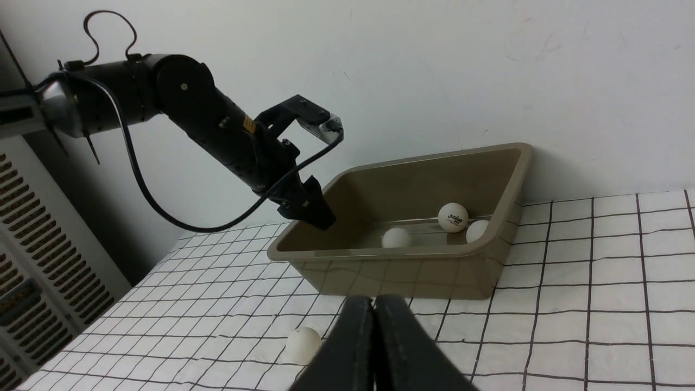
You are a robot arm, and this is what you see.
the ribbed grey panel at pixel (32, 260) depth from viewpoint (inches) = 42.2
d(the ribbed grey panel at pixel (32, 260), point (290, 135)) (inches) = 27.5
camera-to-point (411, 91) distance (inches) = 25.8
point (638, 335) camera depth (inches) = 16.7
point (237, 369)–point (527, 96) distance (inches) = 18.9
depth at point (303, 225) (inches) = 27.9
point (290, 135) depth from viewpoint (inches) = 31.3
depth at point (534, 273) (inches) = 21.4
